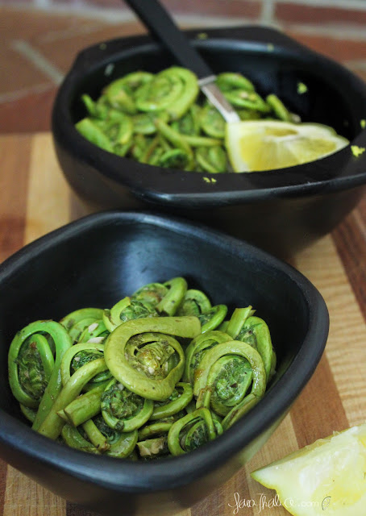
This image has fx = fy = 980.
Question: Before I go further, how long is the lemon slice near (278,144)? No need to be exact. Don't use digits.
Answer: Sixty-five millimetres

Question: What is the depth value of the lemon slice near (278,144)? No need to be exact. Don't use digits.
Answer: Five hundred twenty-one millimetres

